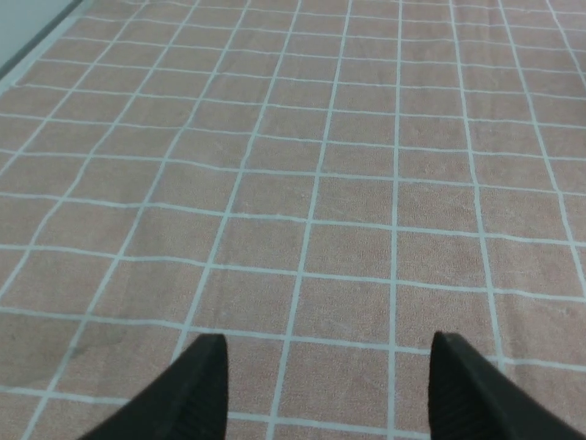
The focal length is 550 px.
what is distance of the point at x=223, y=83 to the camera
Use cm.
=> That's 43.3 cm.
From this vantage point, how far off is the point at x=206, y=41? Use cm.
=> Looks like 48.2 cm.
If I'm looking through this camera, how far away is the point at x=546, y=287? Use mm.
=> Roughly 282 mm from the viewpoint.
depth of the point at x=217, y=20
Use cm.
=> That's 51.4 cm.
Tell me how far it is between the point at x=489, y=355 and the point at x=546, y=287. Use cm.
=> I'd say 5.6 cm.
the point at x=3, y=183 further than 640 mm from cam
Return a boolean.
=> false
